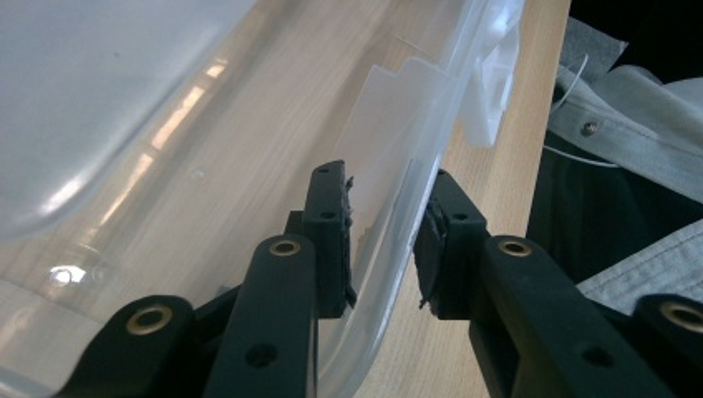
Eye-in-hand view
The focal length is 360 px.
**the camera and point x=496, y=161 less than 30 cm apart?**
Yes.

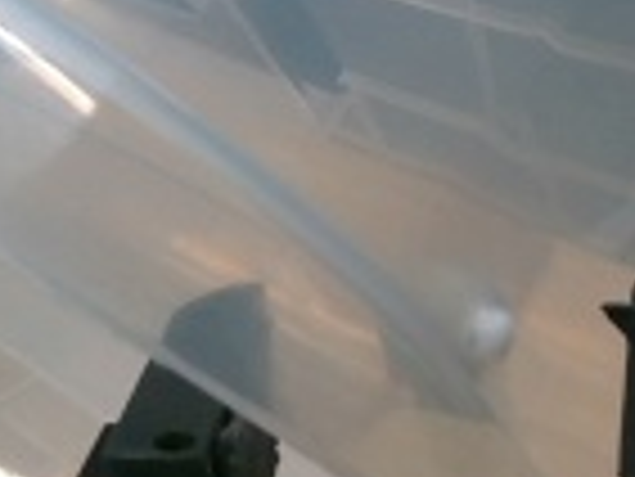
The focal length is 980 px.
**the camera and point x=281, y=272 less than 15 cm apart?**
Yes.

